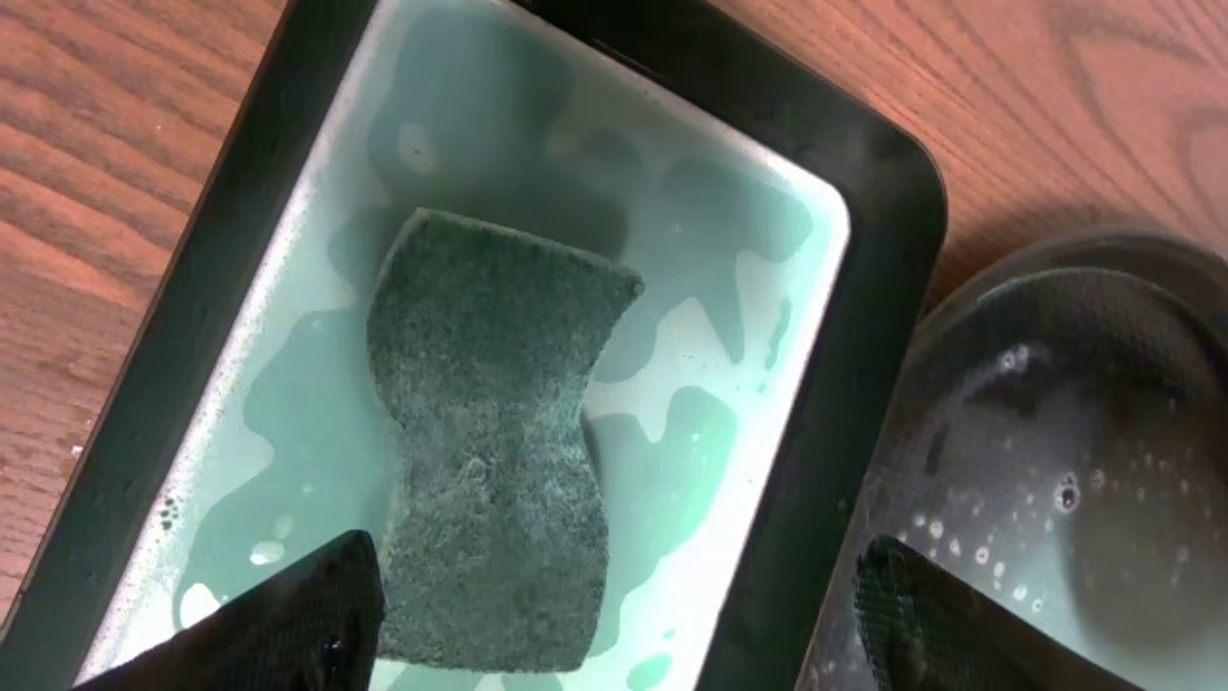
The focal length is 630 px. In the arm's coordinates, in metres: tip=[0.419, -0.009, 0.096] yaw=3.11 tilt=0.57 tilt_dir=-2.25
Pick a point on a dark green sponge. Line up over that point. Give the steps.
Dark green sponge: pixel (501, 306)
Where the gripper would land: (518, 477)
Error right in the picture: about -0.004 m
Error up in the picture: about 0.044 m
Picture right, in the arm's axes = (cos(yaw), sin(yaw)) = (cos(3.11), sin(3.11)) = (-1.000, 0.032)
Picture up, in the arm's axes = (-sin(yaw), cos(yaw)) = (-0.032, -1.000)
Move = error right * picture right + error up * picture up = -0.004 * (-1.000, 0.032) + 0.044 * (-0.032, -1.000) = (0.003, -0.044) m
Target = tip + move = (0.419, -0.009) + (0.003, -0.044) = (0.422, -0.053) m
Length of the move = sqrt(0.003^2 + (-0.044)^2) = 0.044 m
Already lined up (within 0.02 m)? 0.044 >= 0.02, so no
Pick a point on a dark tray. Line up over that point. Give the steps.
Dark tray: pixel (676, 41)
Where the gripper would land: (518, 477)
Error right in the picture: about 0.048 m
Error up in the picture: about 0.124 m
Picture right, in the arm's axes = (cos(yaw), sin(yaw)) = (cos(3.11), sin(3.11)) = (-1.000, 0.032)
Picture up, in the arm's axes = (-sin(yaw), cos(yaw)) = (-0.032, -1.000)
Move = error right * picture right + error up * picture up = 0.048 * (-1.000, 0.032) + 0.124 * (-0.032, -1.000) = (-0.052, -0.122) m
Target = tip + move = (0.419, -0.009) + (-0.052, -0.122) = (0.367, -0.131) m
Length of the move = sqrt((-0.052)^2 + (-0.122)^2) = 0.133 m
Already lined up (within 0.02 m)? 0.133 >= 0.02, so no
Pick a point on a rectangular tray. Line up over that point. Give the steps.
Rectangular tray: pixel (756, 144)
Where the gripper would land: (518, 477)
Error right in the picture: about 0.087 m
Error up in the picture: about 0.103 m
Picture right, in the arm's axes = (cos(yaw), sin(yaw)) = (cos(3.11), sin(3.11)) = (-1.000, 0.032)
Picture up, in the arm's axes = (-sin(yaw), cos(yaw)) = (-0.032, -1.000)
Move = error right * picture right + error up * picture up = 0.087 * (-1.000, 0.032) + 0.103 * (-0.032, -1.000) = (-0.090, -0.100) m
Target = tip + move = (0.419, -0.009) + (-0.090, -0.100) = (0.329, -0.109) m
Length of the move = sqrt((-0.090)^2 + (-0.100)^2) = 0.135 m
Already lined up (within 0.02 m)? 0.135 >= 0.02, so no
